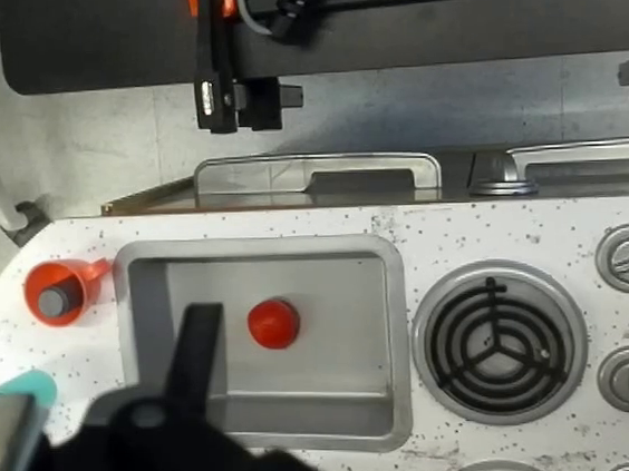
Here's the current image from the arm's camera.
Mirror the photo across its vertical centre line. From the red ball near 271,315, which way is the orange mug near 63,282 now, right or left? right
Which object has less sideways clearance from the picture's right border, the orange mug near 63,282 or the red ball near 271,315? the red ball
